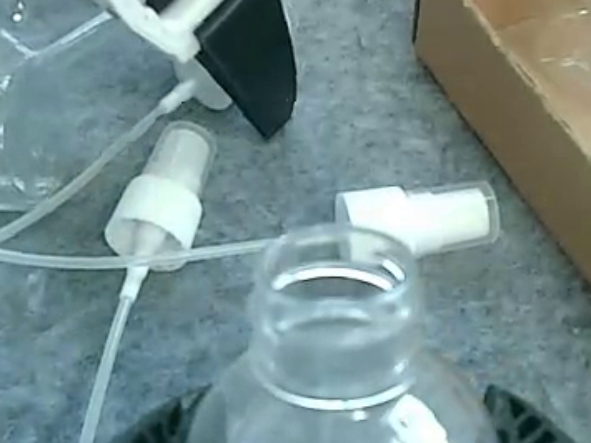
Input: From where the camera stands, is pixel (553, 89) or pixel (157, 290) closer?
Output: Pixel (157, 290)
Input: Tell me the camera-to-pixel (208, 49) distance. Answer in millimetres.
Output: 177 mm
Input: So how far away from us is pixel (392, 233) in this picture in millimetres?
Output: 193 mm
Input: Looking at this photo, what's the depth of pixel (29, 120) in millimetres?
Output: 248 mm
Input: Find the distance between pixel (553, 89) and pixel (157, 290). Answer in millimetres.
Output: 141 mm
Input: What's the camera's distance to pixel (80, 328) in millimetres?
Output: 202 mm
